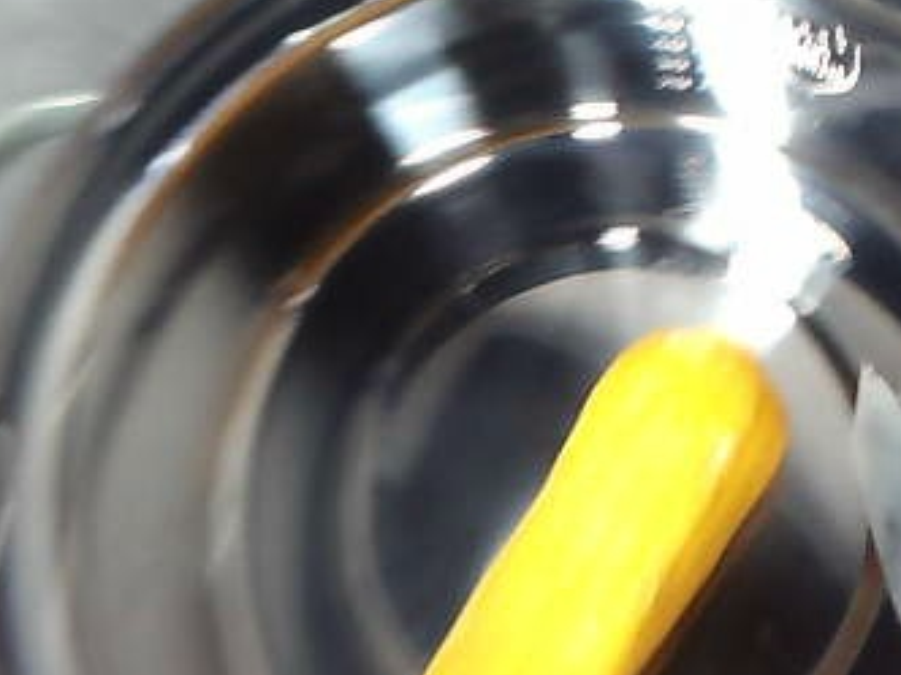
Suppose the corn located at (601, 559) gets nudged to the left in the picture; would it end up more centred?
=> yes
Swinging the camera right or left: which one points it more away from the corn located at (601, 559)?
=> left
